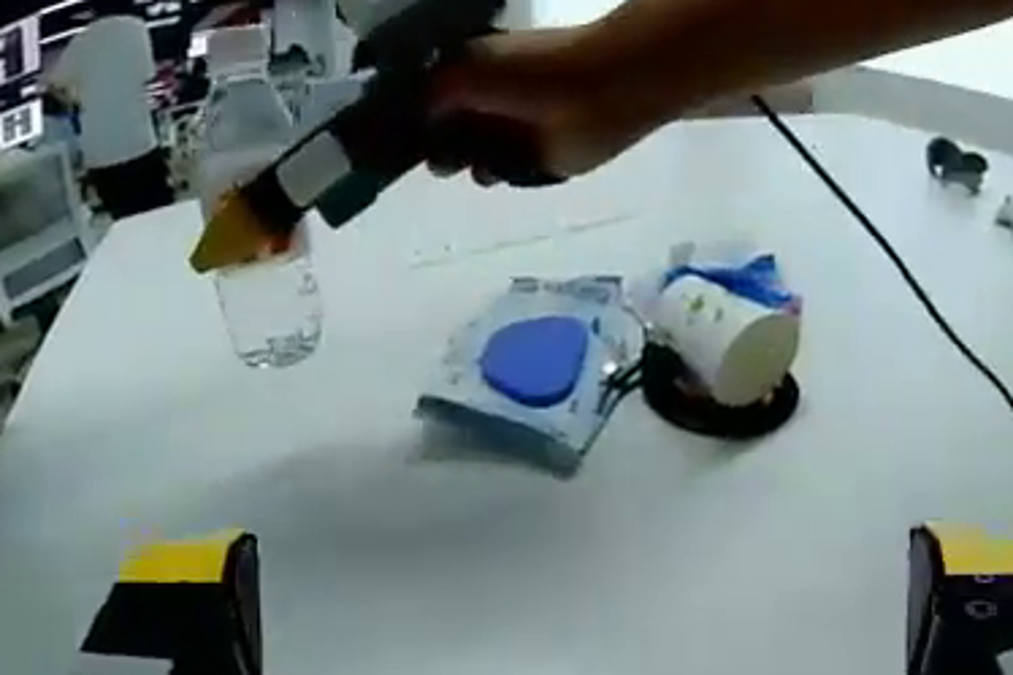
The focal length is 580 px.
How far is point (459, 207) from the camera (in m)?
0.79
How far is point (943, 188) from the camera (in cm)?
93.6
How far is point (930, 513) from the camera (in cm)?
26.9
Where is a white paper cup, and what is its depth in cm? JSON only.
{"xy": [735, 345], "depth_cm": 32.9}
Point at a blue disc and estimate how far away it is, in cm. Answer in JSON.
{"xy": [537, 359], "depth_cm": 41.4}
